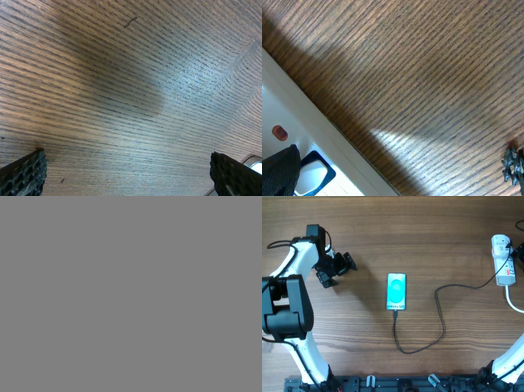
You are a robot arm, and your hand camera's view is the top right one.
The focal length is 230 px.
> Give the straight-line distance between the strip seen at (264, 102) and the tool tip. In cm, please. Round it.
7 centimeters
